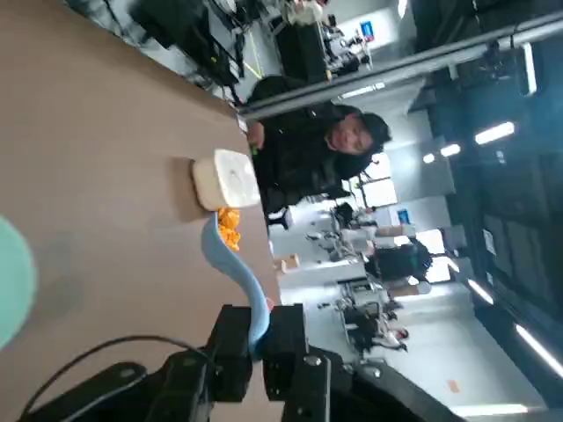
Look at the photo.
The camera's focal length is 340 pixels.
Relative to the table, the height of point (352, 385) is three hundred three millimetres.
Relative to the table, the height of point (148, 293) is zero millimetres.
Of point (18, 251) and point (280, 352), point (18, 251) is lower.
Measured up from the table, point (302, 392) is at two hundred ninety-one millimetres.
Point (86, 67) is zero millimetres above the table.
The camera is three hundred eighteen millimetres above the table.
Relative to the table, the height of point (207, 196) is thirty-one millimetres.
